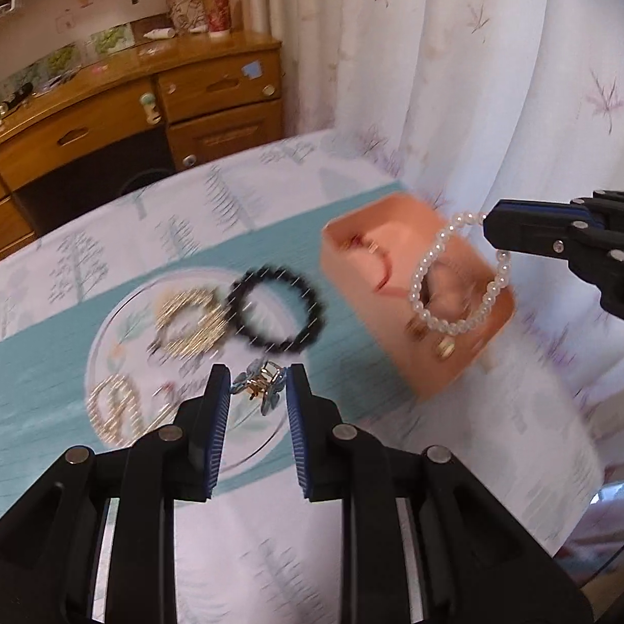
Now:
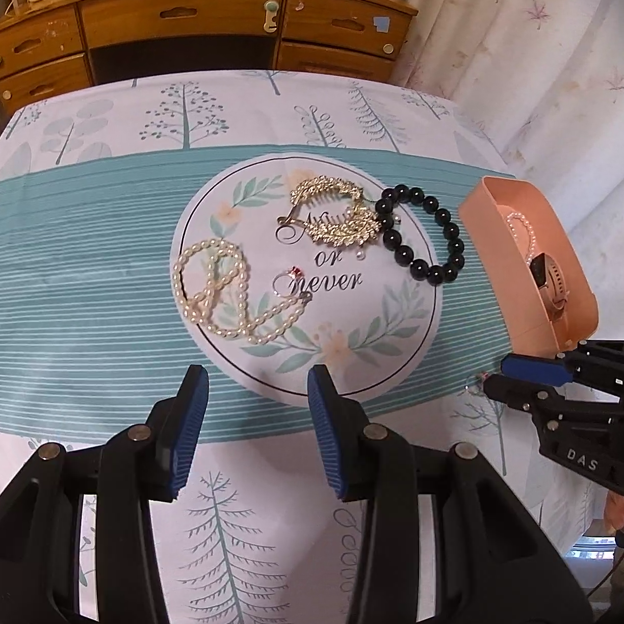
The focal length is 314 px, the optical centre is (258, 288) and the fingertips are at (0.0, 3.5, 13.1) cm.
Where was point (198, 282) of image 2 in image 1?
[107, 410]
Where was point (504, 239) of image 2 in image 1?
[358, 280]
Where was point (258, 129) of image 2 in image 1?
[130, 262]
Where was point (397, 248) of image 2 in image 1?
[248, 335]
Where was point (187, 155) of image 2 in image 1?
[83, 307]
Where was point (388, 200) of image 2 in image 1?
[237, 292]
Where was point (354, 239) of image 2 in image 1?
[206, 344]
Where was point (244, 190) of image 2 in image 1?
[125, 327]
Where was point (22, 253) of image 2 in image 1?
[0, 411]
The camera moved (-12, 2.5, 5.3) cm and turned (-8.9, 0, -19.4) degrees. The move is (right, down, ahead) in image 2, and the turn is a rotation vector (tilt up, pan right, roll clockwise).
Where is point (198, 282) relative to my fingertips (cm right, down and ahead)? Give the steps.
Match in image 1: (107, 410)
Lens distortion: too large to triangulate
Estimated depth ~ 20.1 cm
Right of the camera = (x - centre x) * depth / focal length = (198 - 258) * 20.1 / 314 = -3.8 cm
Down from the camera = (y - centre y) * depth / focal length = (282 - 288) * 20.1 / 314 = -0.4 cm
Offset = (right, down, depth) - fingertips = (-3.8, -0.4, 20.1) - (0.0, 3.5, 13.1) = (-3.8, -3.9, 7.0) cm
Between the fingers? no
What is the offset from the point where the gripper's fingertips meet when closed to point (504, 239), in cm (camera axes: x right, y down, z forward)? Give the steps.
Match in image 1: (358, 280)
Lens distortion: too large to triangulate
Estimated depth ~ 20.1 cm
Right of the camera ~ 20.7 cm
Down from the camera ~ -4.1 cm
Offset = (right, down, depth) - fingertips = (20.7, -4.1, 20.1) - (0.0, 3.5, 13.1) = (20.7, -7.6, 7.0) cm
Between the fingers? no
